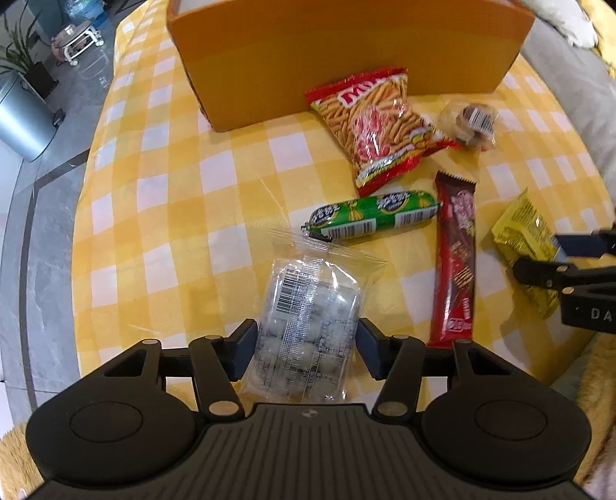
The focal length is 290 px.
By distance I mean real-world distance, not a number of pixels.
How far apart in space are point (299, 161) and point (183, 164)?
9.3 cm

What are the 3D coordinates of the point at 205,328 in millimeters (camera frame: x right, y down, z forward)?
(-67, 46, 174)

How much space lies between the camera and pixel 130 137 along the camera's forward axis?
216mm

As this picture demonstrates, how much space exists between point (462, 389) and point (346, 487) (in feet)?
0.135

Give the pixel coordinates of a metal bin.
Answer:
(23,115)

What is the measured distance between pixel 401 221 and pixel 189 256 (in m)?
0.143

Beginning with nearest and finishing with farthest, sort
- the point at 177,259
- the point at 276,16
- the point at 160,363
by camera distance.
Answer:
the point at 160,363 < the point at 276,16 < the point at 177,259

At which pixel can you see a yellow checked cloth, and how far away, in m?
(173, 215), 0.194 m

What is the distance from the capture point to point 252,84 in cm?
17.5

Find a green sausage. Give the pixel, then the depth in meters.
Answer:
[374, 215], 0.169 meters

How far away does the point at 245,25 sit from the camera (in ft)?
0.413

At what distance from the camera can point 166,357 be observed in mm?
88

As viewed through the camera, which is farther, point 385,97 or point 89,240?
point 89,240

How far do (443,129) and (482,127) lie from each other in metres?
0.038

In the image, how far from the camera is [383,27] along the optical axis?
145 millimetres

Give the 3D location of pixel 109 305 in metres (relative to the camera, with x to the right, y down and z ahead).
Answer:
(-0.152, 0.037, 0.178)

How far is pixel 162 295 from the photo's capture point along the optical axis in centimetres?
18.0

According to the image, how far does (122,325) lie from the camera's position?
17.4 centimetres

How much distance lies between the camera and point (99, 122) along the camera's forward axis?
23.5 centimetres

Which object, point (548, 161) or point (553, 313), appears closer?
point (553, 313)
